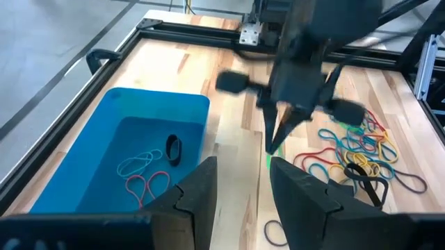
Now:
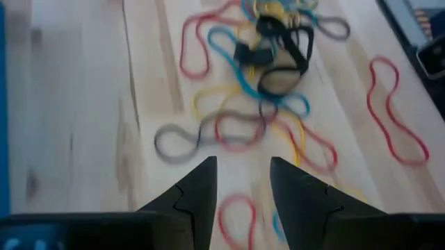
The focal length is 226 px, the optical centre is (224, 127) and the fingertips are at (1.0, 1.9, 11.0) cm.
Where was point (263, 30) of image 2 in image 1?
[348, 173]
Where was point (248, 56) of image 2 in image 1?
[335, 188]
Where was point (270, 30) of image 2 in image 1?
[354, 174]
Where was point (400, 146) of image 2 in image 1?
out of view
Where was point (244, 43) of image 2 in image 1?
[334, 178]
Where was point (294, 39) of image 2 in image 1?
[373, 185]
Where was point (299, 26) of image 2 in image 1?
[378, 175]
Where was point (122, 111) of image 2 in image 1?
[249, 201]
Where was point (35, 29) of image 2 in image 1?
[216, 143]
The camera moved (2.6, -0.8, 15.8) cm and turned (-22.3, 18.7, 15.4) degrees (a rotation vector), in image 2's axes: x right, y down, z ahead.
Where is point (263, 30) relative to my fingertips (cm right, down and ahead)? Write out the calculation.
Same point in image 1: (348, 173)
Lens distortion: small
Corrected for the turn = (348, 173) rotated by (22.3, -18.7, -15.4) degrees = (261, 62)
Parallax in y = 62 - 30 = 32 px
Pixels from centre = 62 - 127 = -65 px
Depth = (focal length · move down - pixels from centre · move ahead) / parallax = (226 · (-0.8) - (-65) · 15.8) / 32 = (-180.8 - (-1027)) / 32 = 846.2 / 32 = 26.4 cm
Right of the camera = (x - centre x) · depth / focal length = (263 - 224) · 26.4 / 226 = 4.6 cm
Down from the camera = (y - centre y) · depth / focal length = (30 - 127) · 26.4 / 226 = -11.3 cm
From the fingertips = (right, down, depth) - fingertips = (4.6, -11.3, 26.4) - (1.0, 1.9, 11.0) = (3.6, -13.2, 15.4) cm
Between the fingers? no
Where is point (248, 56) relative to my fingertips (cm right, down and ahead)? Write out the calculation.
Same point in image 1: (335, 188)
Lens distortion: small, but the point shifts too little to triangulate reliably
Depth ≈ 24.5 cm
Right of the camera = (x - centre x) · depth / focal length = (248 - 224) · 24.5 / 226 = 2.6 cm
Down from the camera = (y - centre y) · depth / focal length = (56 - 127) · 24.5 / 226 = -7.7 cm
From the fingertips = (right, down, depth) - fingertips = (2.6, -7.7, 24.5) - (1.0, 1.9, 11.0) = (1.6, -9.6, 13.5) cm
Between the fingers? no
